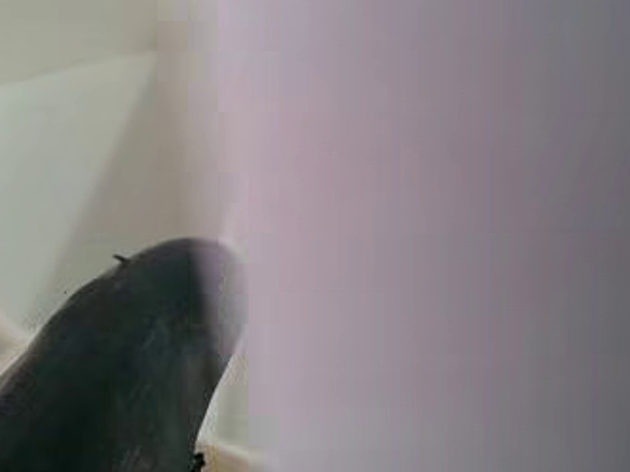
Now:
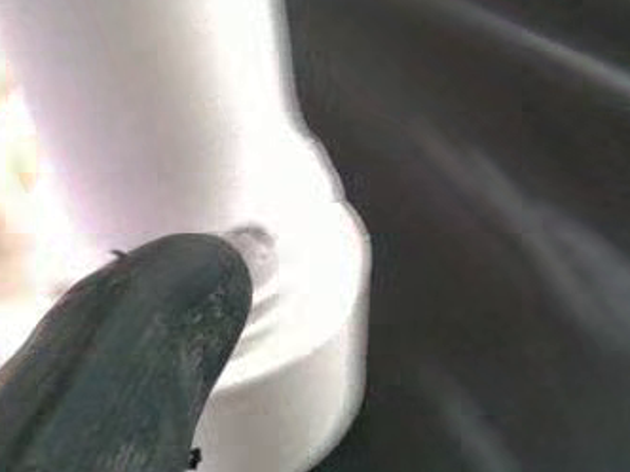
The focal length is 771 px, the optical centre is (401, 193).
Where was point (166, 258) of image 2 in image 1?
on the gripper
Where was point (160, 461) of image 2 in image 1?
on the gripper
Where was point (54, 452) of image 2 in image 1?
on the gripper
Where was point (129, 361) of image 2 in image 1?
on the gripper
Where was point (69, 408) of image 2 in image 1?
on the gripper
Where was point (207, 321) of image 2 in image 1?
on the gripper
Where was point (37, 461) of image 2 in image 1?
on the gripper
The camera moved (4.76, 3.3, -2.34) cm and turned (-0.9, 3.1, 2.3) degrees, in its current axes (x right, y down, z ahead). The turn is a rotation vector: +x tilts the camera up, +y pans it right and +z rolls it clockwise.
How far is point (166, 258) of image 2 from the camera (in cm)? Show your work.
Match in image 1: it moves with the camera, so can't triangulate
Depth by eye ≈ 8.5 cm
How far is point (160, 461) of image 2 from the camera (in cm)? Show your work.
Match in image 1: it moves with the camera, so can't triangulate
Depth by eye ≈ 7.2 cm
